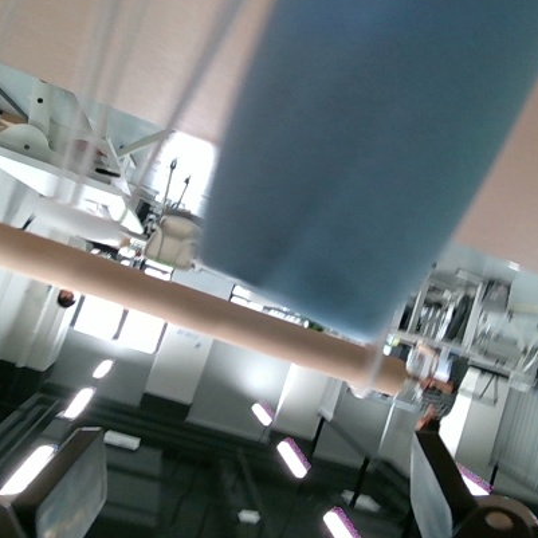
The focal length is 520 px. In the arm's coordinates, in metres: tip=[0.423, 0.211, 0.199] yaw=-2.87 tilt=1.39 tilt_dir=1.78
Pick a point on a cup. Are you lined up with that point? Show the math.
Cup: at (399, 103)
Spot straight below the gripper: above the image
Error right in the image ≈ 0.006 m
Error up in the image ≈ 0.058 m (measured parallel to the ground, though from here the point appears below the landing spot)
Image right, in the arm's axes = (cos(yaw), sin(yaw)) = (cos(-2.87), sin(-2.87)) = (-0.963, -0.268)
Image up, in the arm's axes = (-sin(yaw), cos(yaw)) = (0.268, -0.963)
Move = error right × image right + error up × image up = 0.006 × (-0.963, -0.268) + 0.058 × (0.268, -0.963) = (0.010, -0.057) m
Goal = tip + move = (0.423, 0.211) + (0.010, -0.057) = (0.433, 0.154) m
Length of the move = √(0.010² + (-0.057)²) = 0.058 m
Lined up (within 0.02 m)? 0.058 ≥ 0.02, so no
